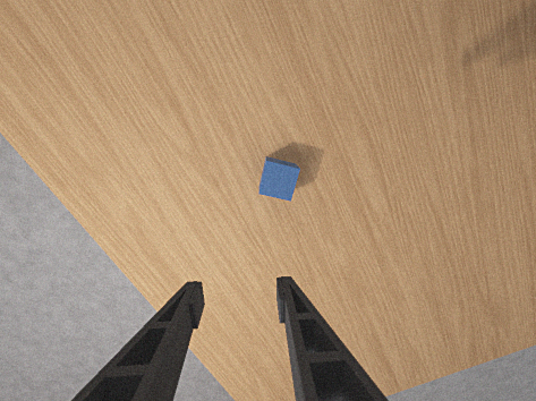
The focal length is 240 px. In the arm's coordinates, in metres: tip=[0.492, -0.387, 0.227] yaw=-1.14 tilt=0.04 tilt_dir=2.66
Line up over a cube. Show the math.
Cube: pixel (279, 178)
Spot straight below the gripper: (255, 173)
Gap right in the picture ≈ 0.035 m
Gap up in the picture ≈ 0.002 m
Picture right, in the arm's axes = (cos(yaw), sin(yaw)) = (cos(-1.14), sin(-1.14)) = (0.418, -0.909)
Picture up, in the arm's axes = (-sin(yaw), cos(yaw)) = (0.909, 0.418)
Move = gap right * picture right + gap up * picture up = 0.035 * (0.418, -0.909) + 0.002 * (0.909, 0.418) = (0.016, -0.031) m
New position = tip + move = (0.492, -0.387) + (0.016, -0.031) = (0.508, -0.418) m
Distance to move = sqrt(0.016^2 + (-0.031)^2) = 0.035 m
Lined up before moving (within 0.02 m)? 0.035 >= 0.02, so no
